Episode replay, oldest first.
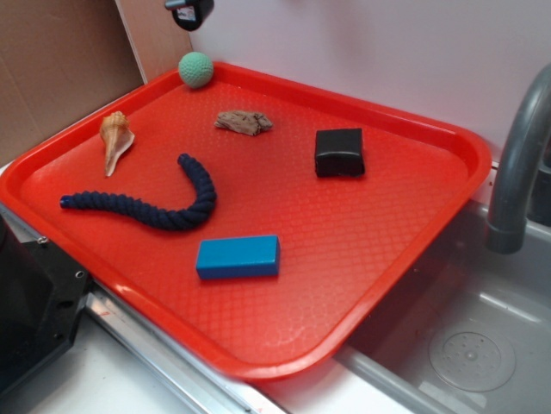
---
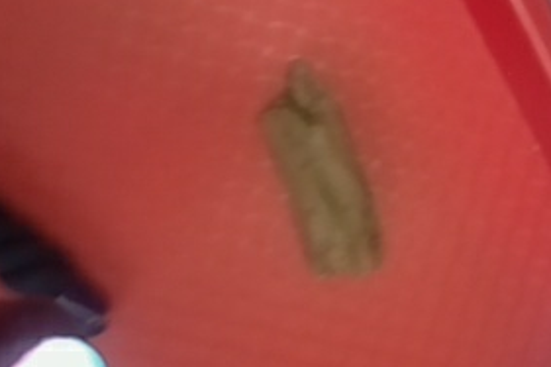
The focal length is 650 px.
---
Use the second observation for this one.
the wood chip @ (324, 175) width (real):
0.9 inches.
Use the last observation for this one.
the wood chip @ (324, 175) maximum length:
2.4 inches.
